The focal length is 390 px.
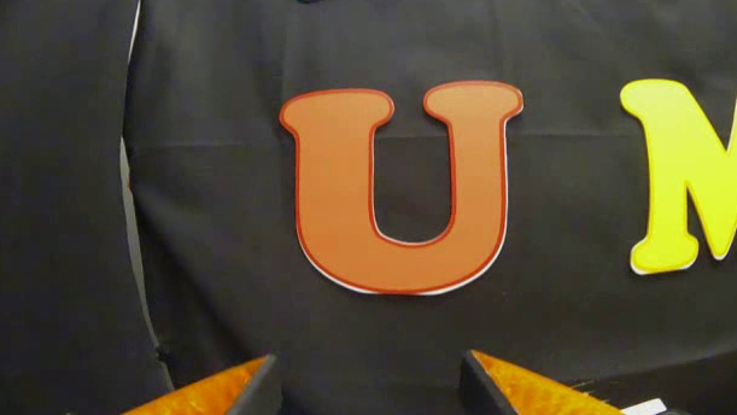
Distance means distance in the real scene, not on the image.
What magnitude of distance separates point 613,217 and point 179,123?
0.592 metres

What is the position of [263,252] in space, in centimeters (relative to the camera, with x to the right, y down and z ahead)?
(-13.5, 6.7, 48.0)

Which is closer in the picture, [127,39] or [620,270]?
[620,270]

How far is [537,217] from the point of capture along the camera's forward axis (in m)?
0.424

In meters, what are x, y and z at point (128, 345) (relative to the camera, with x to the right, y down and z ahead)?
(-0.354, 0.233, 0.452)

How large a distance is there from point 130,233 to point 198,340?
20.8 centimetres

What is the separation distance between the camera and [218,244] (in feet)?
1.593

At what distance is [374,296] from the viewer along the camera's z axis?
1.493ft

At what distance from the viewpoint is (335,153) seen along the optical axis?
1.557 feet

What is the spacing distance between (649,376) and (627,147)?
0.358 metres

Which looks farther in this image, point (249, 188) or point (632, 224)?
point (249, 188)

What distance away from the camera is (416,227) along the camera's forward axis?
1.491 ft

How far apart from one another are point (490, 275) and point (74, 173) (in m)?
0.563

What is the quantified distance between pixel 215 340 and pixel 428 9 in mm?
608

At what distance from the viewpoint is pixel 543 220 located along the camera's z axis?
1.386 ft

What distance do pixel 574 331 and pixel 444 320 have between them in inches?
6.65

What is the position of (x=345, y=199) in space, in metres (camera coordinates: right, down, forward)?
(-0.028, -0.011, 0.470)

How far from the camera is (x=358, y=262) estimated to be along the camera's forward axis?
0.458 meters

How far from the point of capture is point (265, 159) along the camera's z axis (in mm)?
489

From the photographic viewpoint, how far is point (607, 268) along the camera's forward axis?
40.2 cm

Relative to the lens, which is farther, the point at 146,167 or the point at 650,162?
the point at 146,167
